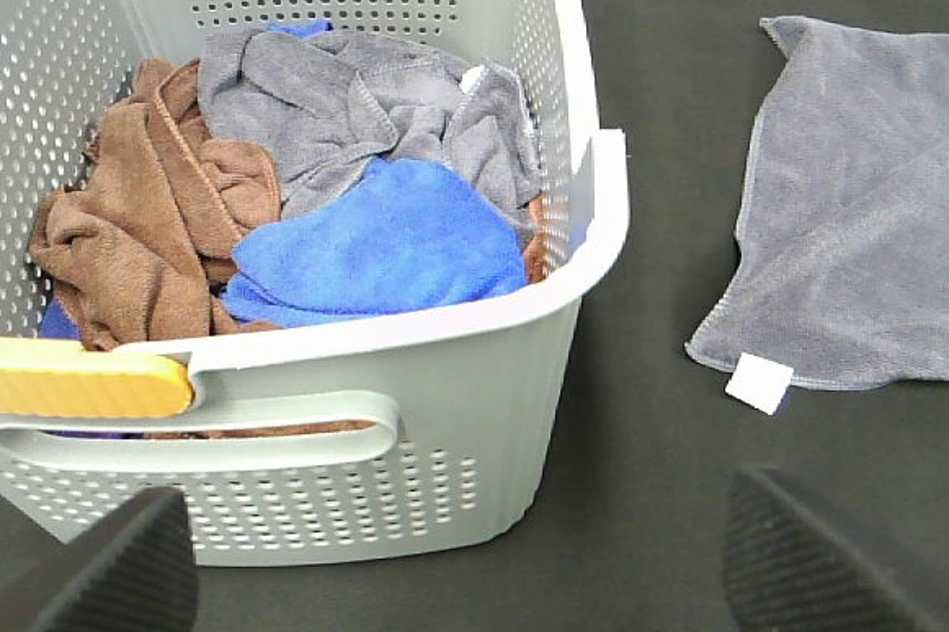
How far is the grey perforated basket at <420, 456> from me, looking through this camera, in cm? Reply in plain English.
Relative to the camera, the grey perforated basket at <420, 456> sits at a depth of 27.4cm.
Estimate the left/right move needed to align the gripper with the grey perforated basket at <420, 456>. Use cm. Reply in plain English.
Centering the tool tip on the grey perforated basket at <420, 456> calls for a sideways translation of 0.8cm to the left.
